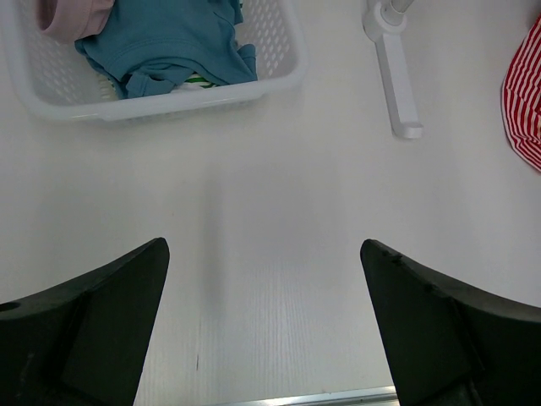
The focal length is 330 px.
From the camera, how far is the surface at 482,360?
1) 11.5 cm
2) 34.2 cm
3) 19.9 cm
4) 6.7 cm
4
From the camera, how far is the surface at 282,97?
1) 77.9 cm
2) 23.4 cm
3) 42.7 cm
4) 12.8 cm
3
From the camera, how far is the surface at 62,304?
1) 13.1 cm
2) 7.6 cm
2
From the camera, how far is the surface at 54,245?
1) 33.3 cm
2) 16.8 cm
1
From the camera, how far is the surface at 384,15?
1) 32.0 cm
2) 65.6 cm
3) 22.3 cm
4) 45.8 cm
4
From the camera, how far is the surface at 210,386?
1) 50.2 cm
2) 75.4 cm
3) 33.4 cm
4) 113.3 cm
3
